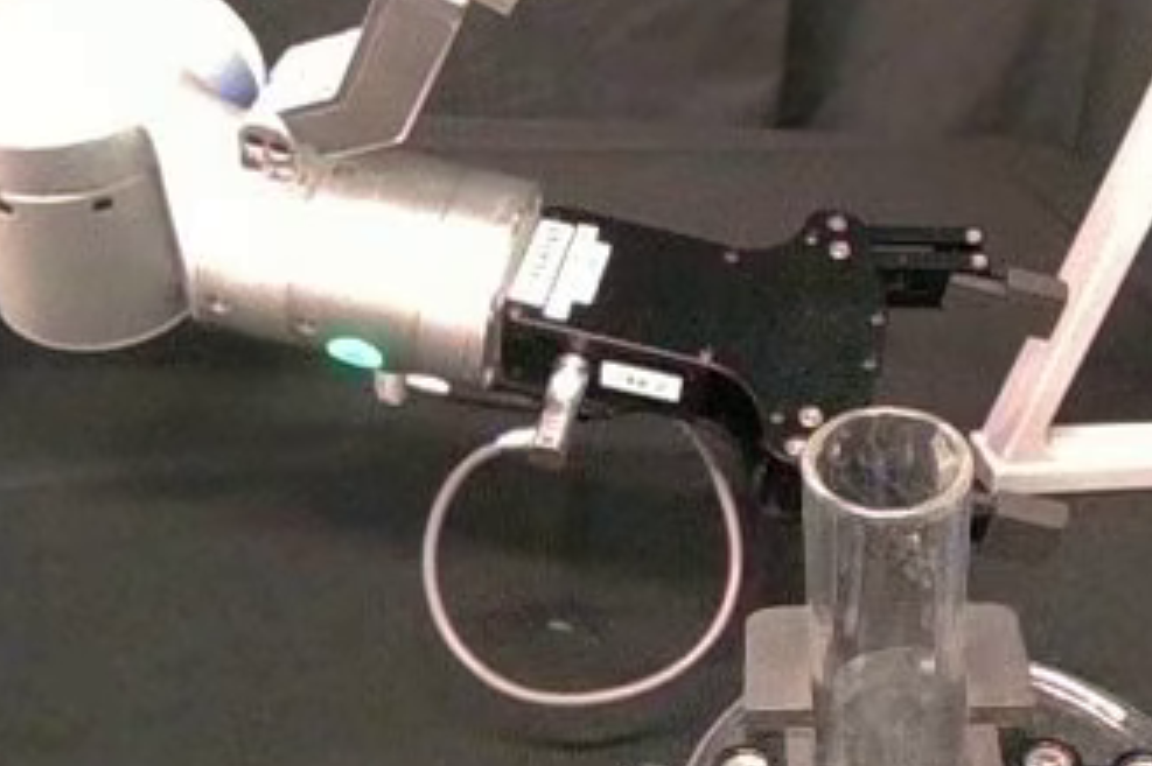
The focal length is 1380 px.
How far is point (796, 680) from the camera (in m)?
0.141
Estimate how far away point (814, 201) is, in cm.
76.6
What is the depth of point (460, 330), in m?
0.348
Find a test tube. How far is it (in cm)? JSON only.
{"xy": [887, 470], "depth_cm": 13.3}
